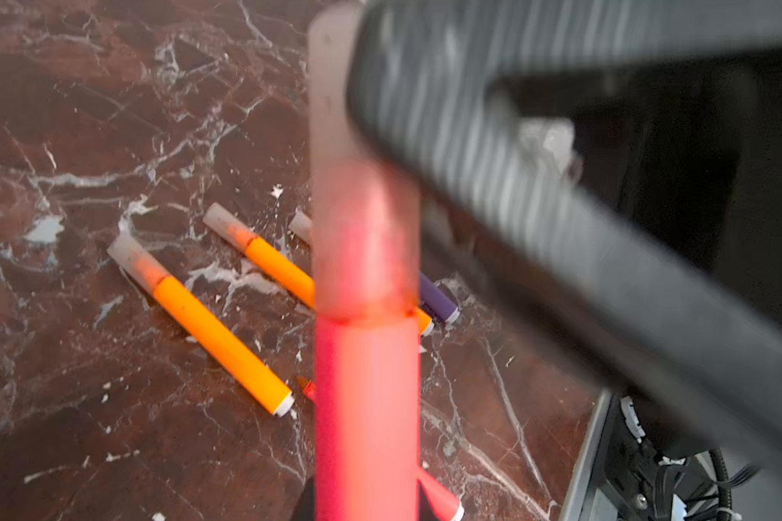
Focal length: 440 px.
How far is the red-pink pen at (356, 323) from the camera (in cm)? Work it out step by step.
Physical size: about 1.4 cm
Edge pixels: (316, 324), (417, 322)
Apparent size = sqrt((417 - 316)^2 + (324 - 322)^2) = 101 px
Depth = focal length * physical size / apparent size = 440 * 1.4 / 101 = 6.1 cm
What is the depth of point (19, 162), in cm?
26.0
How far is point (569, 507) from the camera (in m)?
0.319
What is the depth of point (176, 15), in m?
0.424
